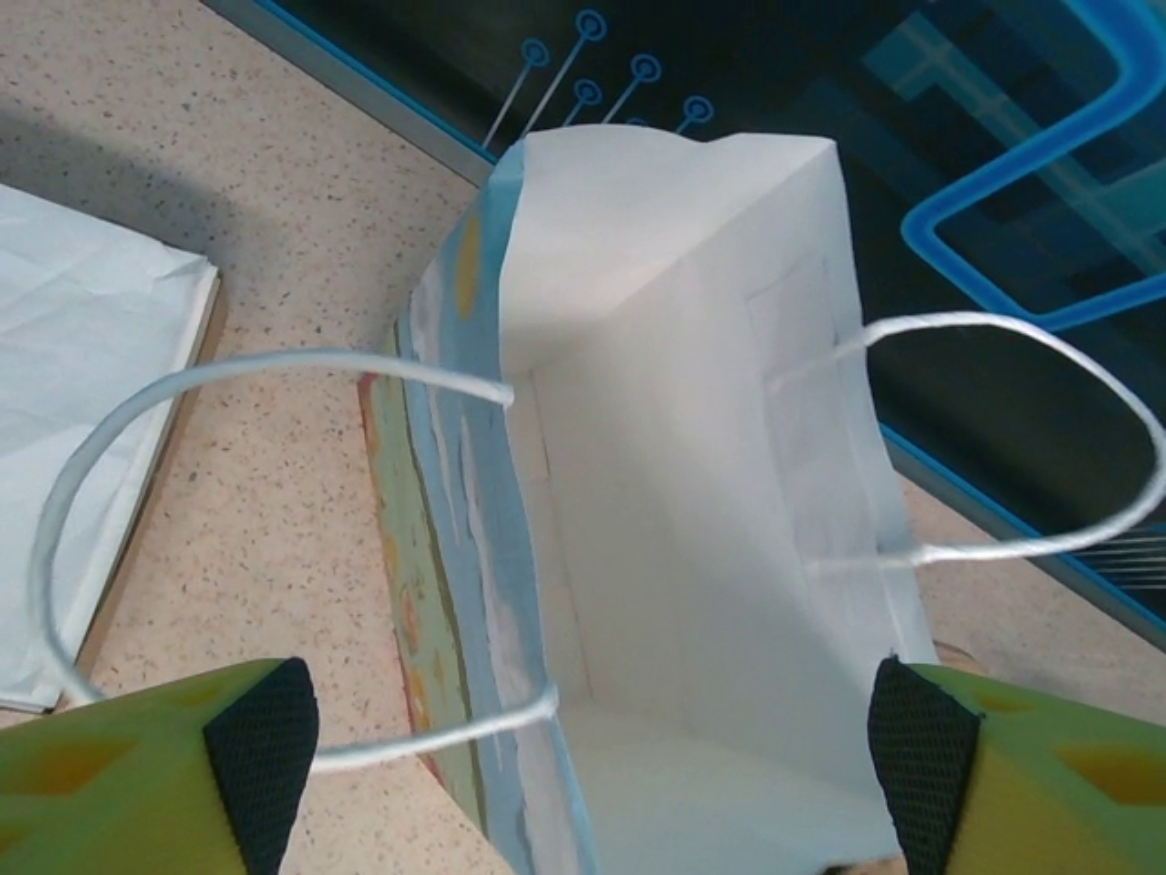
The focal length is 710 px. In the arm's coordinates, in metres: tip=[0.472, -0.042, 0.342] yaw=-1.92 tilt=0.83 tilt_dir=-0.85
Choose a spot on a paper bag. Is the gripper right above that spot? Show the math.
Paper bag: pixel (658, 536)
Where the gripper would land: (314, 624)
Gap right in the image ≈ 0.140 m
Gap up in the image ≈ 0.042 m
Image right, in the arm's axes = (cos(yaw), sin(yaw)) = (cos(-1.92), sin(-1.92)) = (-0.342, -0.940)
Image up, in the arm's axes = (-sin(yaw), cos(yaw)) = (0.940, -0.342)
Move = gap right × image right + gap up × image up = 0.140 × (-0.342, -0.940) + 0.042 × (0.940, -0.342) = (-0.008, -0.146) m
Goal = tip + move = (0.472, -0.042) + (-0.008, -0.146) = (0.464, -0.188) m
Length of the move = √((-0.008)² + (-0.146)²) = 0.146 m
Lined up (within 0.02 m)? 0.146 ≥ 0.02, so no
